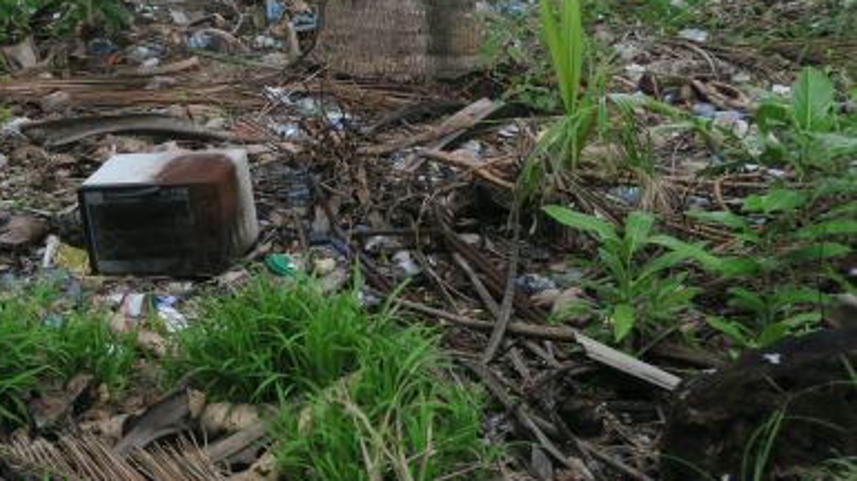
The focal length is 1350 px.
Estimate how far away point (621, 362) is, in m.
2.72
